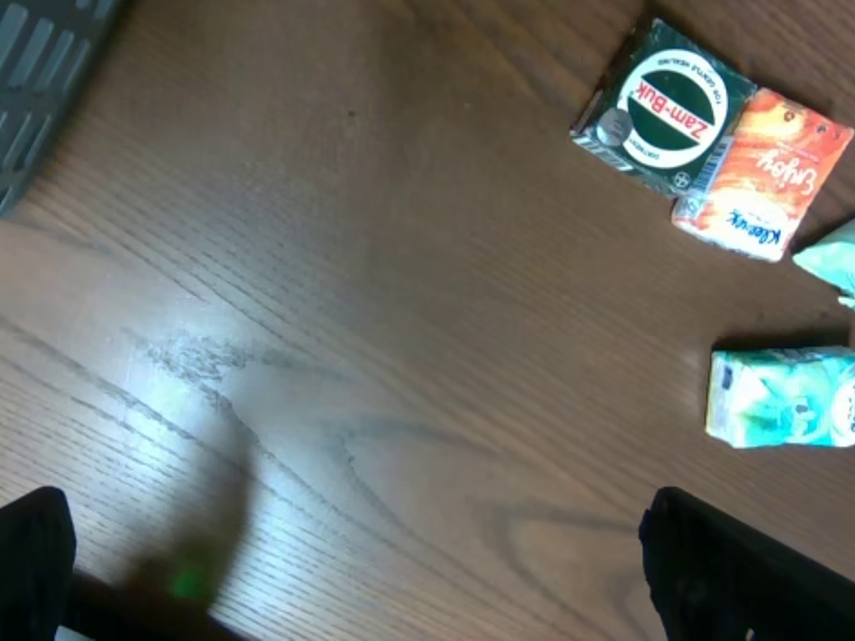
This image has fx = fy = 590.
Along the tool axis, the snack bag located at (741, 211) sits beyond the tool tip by 21.7 cm.
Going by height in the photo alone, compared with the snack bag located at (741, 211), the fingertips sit lower.
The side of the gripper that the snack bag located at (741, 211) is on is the right.
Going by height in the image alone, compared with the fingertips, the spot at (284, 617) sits lower.
